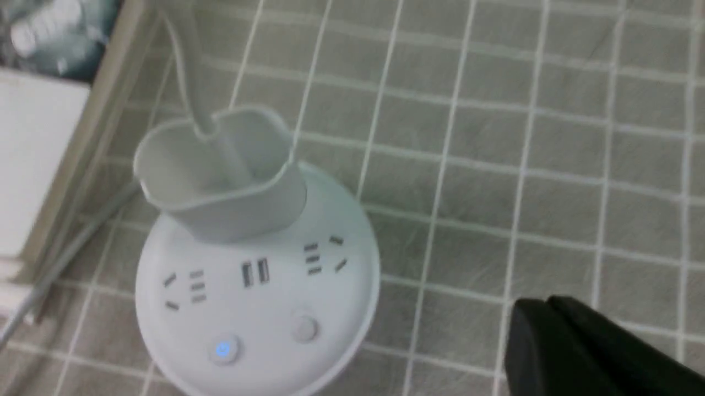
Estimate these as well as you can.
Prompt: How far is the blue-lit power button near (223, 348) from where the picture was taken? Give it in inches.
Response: 10.2in

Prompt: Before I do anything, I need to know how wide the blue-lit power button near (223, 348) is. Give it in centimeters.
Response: 1.6cm

